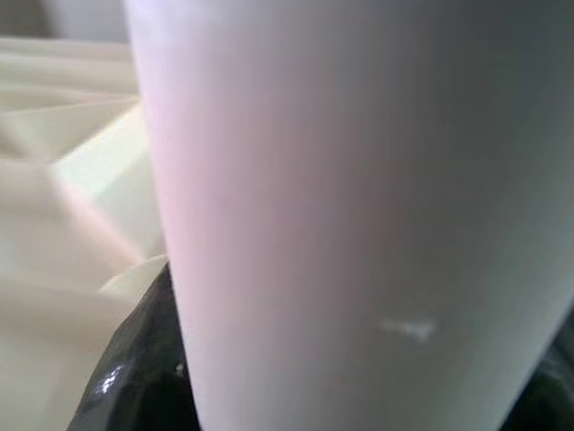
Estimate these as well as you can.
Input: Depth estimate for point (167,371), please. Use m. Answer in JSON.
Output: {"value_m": 0.060}
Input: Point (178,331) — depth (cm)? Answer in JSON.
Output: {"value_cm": 6.4}
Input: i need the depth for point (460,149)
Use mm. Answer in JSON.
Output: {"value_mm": 45}
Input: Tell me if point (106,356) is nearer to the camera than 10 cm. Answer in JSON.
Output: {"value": true}
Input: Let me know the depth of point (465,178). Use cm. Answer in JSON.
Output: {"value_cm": 4.7}
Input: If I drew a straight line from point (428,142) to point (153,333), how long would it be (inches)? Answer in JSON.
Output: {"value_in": 1.9}
